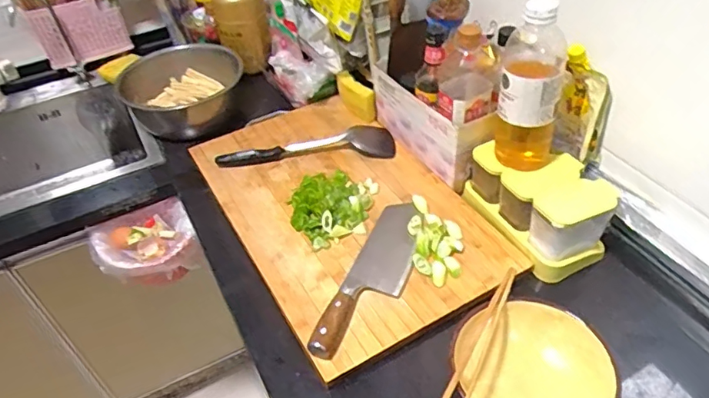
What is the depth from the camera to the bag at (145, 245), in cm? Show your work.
Opposite edges: (97, 266), (195, 230)
True span parallel to the image plane ≈ 19.0 cm
Span in the image = sqrt((195 - 97)^2 + (266 - 230)^2) = 104 px
Focal length ≈ 540 px
Depth = focal length * true span / span in the image = 540 * 19.0 / 104 = 98.7 cm
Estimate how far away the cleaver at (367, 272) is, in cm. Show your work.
Opposite edges: (413, 203), (322, 359)
True span parallel to the image plane ≈ 25.5 cm
Span in the image = sqrt((413 - 322)^2 + (359 - 203)^2) = 181 px
Depth = focal length * true span / span in the image = 540 * 25.5 / 181 = 76.1 cm
